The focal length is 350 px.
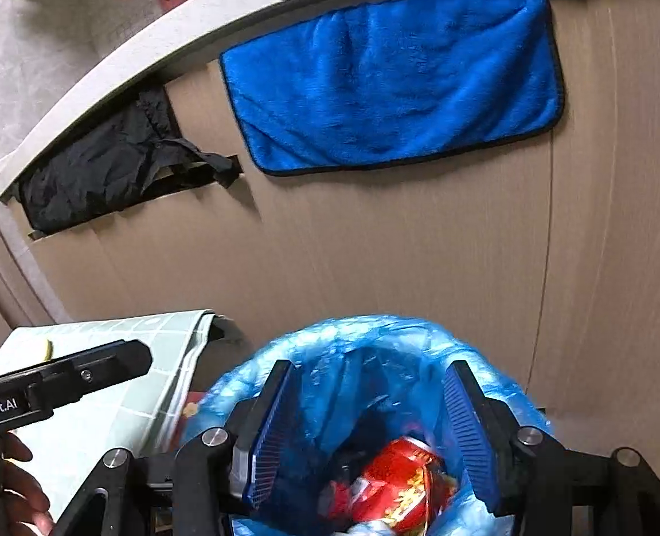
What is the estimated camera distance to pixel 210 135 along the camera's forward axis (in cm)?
41.5

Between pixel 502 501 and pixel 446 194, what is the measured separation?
1.158ft

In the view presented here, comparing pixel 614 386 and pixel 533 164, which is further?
pixel 533 164

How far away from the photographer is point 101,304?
80.2 centimetres

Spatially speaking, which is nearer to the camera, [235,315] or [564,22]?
[564,22]

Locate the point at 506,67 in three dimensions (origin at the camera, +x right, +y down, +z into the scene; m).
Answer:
(0.158, -0.190, 0.260)

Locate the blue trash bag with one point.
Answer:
(280, 353)

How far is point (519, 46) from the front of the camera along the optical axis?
9.58 inches

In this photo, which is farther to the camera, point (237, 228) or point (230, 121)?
point (237, 228)

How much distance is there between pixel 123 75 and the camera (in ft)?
1.205

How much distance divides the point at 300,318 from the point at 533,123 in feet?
1.424

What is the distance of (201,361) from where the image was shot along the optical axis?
1.238 ft

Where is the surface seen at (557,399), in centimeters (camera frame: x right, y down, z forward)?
(38.2, 22.7, 48.0)

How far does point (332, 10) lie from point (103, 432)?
0.458 meters

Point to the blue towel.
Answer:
[395,78]

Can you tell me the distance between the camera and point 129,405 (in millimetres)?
276

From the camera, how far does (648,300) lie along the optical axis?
0.191m

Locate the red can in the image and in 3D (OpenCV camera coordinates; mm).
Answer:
(406, 485), at (70, 213, 292)

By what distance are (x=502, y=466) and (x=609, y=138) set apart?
1.071 feet

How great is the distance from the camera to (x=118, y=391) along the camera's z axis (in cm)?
29.1
